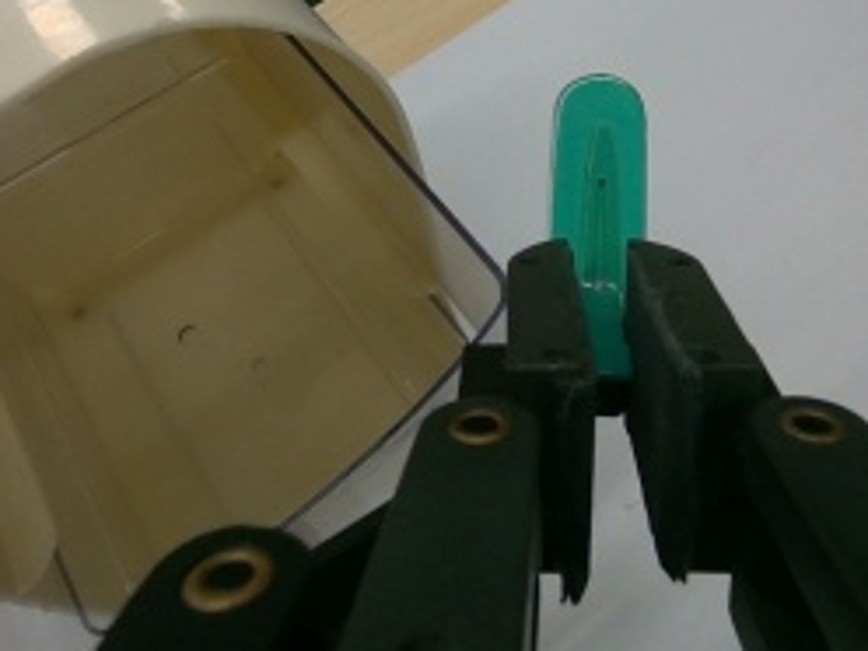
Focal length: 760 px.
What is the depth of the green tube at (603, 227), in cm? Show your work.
Physical span ≈ 1.6 cm
Opposite edges: (551, 227), (645, 227)
Span in pixels = 645 − 551 = 94 px
Distance from the camera = focal length × physical span / span in pixels = 760 × 1.6 / 94 = 12.9 cm
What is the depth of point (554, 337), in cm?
8.6
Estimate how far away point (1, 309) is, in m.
0.26
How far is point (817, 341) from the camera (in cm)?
29.7
